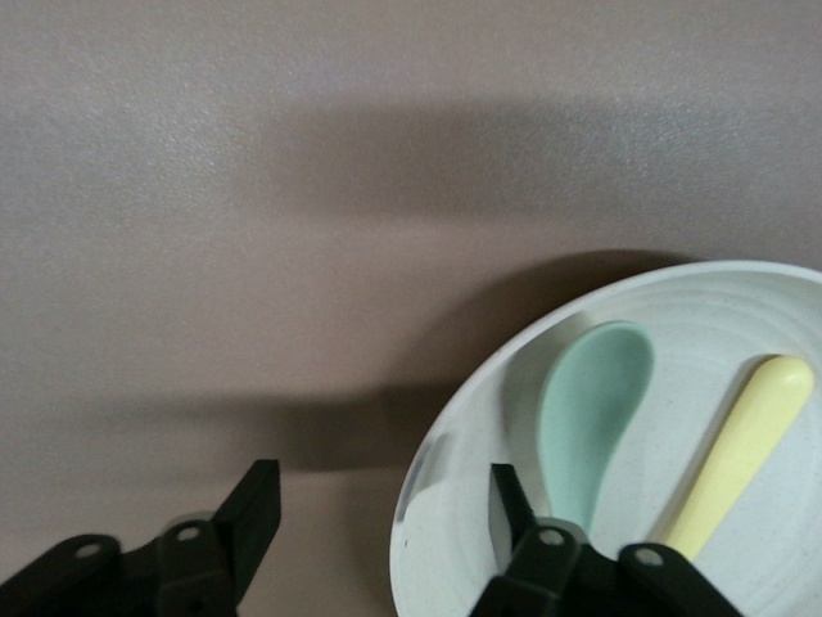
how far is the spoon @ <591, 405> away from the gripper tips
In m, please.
roughly 0.077 meters
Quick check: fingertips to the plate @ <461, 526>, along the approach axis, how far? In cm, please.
roughly 2.1 centimeters
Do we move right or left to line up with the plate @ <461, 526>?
right
